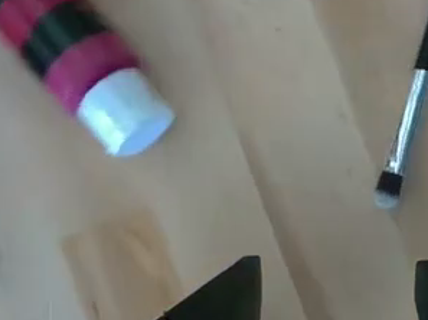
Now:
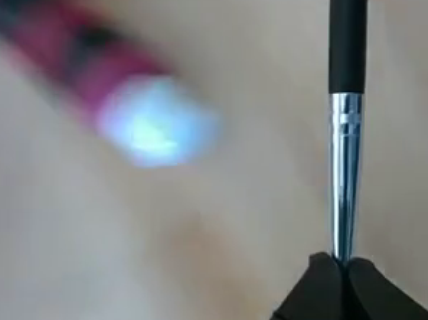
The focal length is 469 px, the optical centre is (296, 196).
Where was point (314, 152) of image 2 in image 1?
[265, 170]
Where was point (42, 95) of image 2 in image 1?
out of view
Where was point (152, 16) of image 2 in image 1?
[132, 11]
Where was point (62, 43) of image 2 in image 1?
[39, 13]
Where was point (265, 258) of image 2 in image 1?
[197, 266]
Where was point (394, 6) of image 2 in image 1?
[361, 54]
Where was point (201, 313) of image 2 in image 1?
[119, 312]
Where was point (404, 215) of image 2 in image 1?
[338, 244]
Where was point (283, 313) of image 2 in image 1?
on the gripper
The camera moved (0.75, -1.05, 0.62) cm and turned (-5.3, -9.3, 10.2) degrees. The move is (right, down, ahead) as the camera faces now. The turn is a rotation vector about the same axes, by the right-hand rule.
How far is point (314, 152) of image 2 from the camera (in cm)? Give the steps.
In image 1: (265, 170)
Lens distortion: small
Without the rotation = (265, 170) rotated by (5.3, 9.3, -10.2) degrees = (333, 125)
Parallax in y = 125 - 152 = -27 px
Pixels from centre = 125 - 196 = -71 px
Depth = (focal length * move down - pixels from centre * move ahead) / parallax = (469 * (-1.05) - (-71) * 0.62) / (-27) = (-492.45 - (-44.02)) / (-27) = -448.43 / (-27) = 16.6 cm
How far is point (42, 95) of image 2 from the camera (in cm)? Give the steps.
In image 1: out of view, so can't triangulate
Estimated depth ~ 19.5 cm
